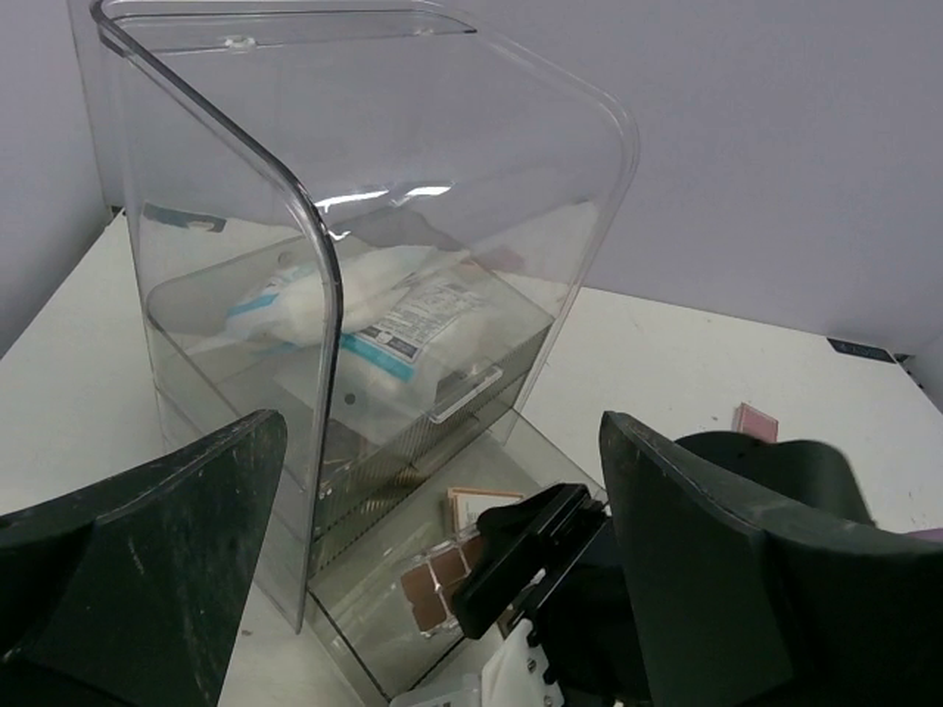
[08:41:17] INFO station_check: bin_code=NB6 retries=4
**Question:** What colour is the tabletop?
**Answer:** White

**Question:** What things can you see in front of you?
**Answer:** I can see a clear plastic bin holding plastic packets, some small brown squares, a small reddish square and a table against a plain wall.

**Question:** Would the hand remain short of the point at column 509, row 441 following a 40cm forward move along its axis? (Y/N)
**Answer:** N

**Question:** Is the point at column 509, row 441 on the gripper's right or left side? Answer in a sentence.
**Answer:** The answer is right.

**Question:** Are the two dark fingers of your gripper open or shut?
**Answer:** Open

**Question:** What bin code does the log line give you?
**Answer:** The log line gives the bin code as NB6.

